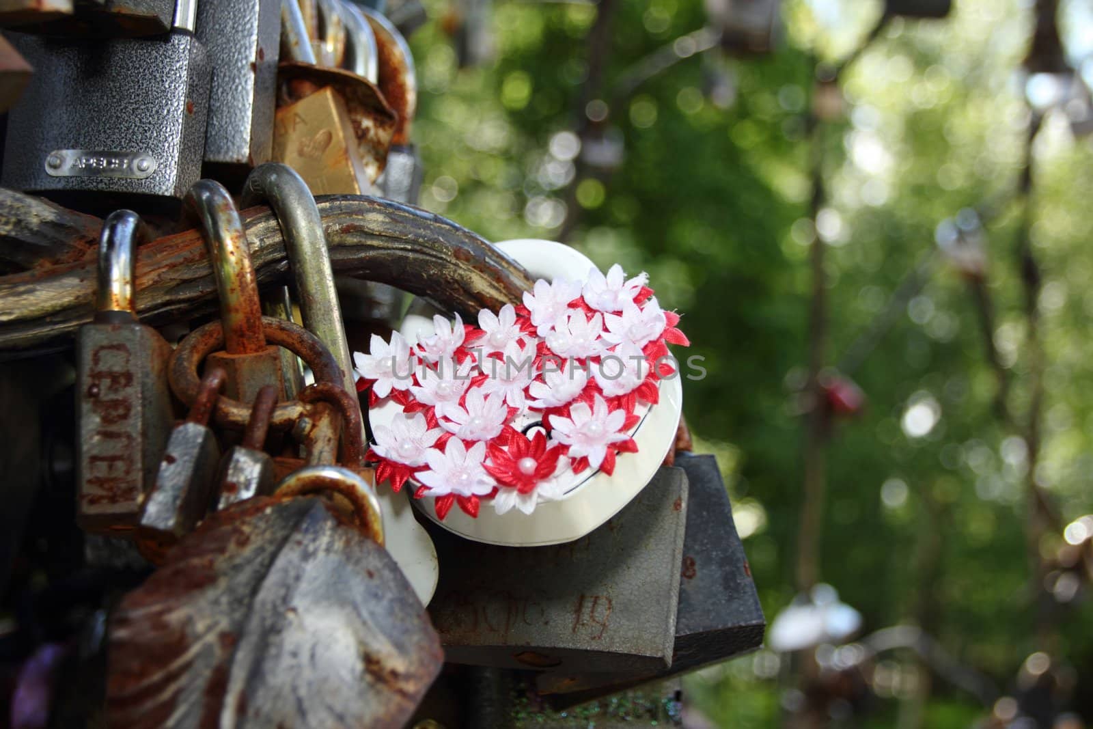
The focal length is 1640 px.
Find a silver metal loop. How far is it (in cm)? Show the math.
Pixel: (305, 253)
Edge pixels: (270, 162), (353, 391)
Apparent size = sqrt((353 - 270)^2 + (391 - 162)^2) = 244 px
Real size ≈ 6.3 cm
Distance = focal length * real size / apparent size = 1640 * 6.3 / 244 = 42.3 cm
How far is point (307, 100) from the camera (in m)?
0.502
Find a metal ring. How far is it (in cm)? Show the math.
Pixel: (238, 409)
Edge pixels: (169, 372), (337, 365)
Apparent size = sqrt((337 - 169)^2 + (372 - 365)^2) = 168 px
Real size ≈ 4.1 cm
Distance = focal length * real size / apparent size = 1640 * 4.1 / 168 = 40.0 cm
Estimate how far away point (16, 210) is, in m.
0.416
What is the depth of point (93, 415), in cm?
37.4
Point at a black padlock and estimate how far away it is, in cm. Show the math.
Pixel: (568, 592)
Edge pixels: (435, 625), (678, 564)
Apparent size = sqrt((678 - 435)^2 + (625 - 564)^2) = 251 px
Real size ≈ 6.7 cm
Distance = focal length * real size / apparent size = 1640 * 6.7 / 251 = 43.8 cm
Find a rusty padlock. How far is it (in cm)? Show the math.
Pixel: (119, 389)
Edge pixels: (115, 531), (123, 210)
Apparent size = sqrt((123 - 115)^2 + (531 - 210)^2) = 321 px
Real size ≈ 7.4 cm
Distance = focal length * real size / apparent size = 1640 * 7.4 / 321 = 37.8 cm
